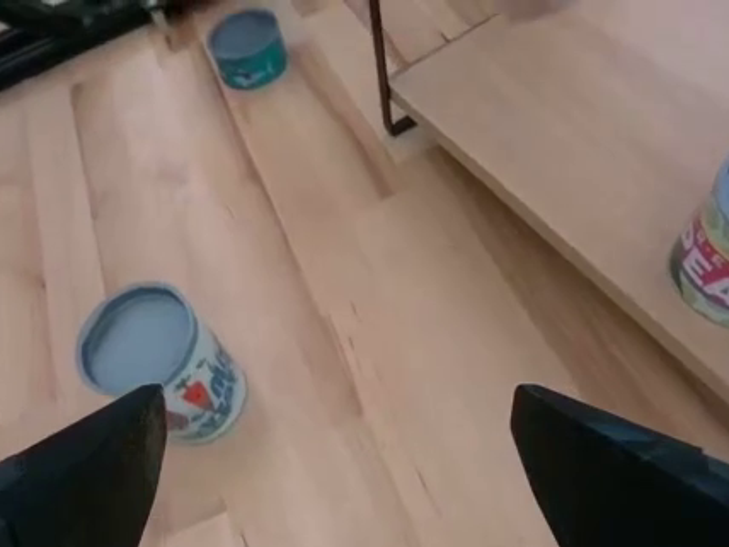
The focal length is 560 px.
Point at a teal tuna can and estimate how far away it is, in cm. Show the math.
Position in the image: (249, 51)
Edge pixels: (215, 61), (281, 39)
Size in the image = √((281 - 215)² + (61 - 39)²) = 70 px
True size ≈ 5.8 cm
Depth = focal length × true size / size in the image = 560 × 5.8 / 70 = 46.4 cm
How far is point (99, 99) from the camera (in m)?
0.52
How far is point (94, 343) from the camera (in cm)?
28.9
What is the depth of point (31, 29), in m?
0.54
